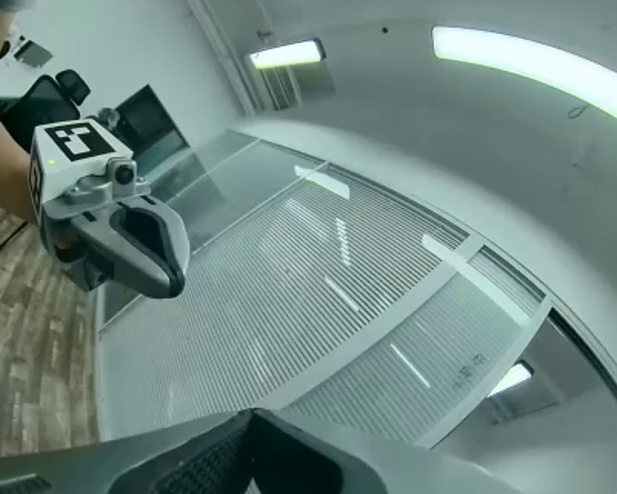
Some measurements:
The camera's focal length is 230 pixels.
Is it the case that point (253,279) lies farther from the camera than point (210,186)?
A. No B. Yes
A

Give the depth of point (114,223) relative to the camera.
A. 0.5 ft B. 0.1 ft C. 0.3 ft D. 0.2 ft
A

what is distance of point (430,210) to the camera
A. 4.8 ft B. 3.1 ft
A

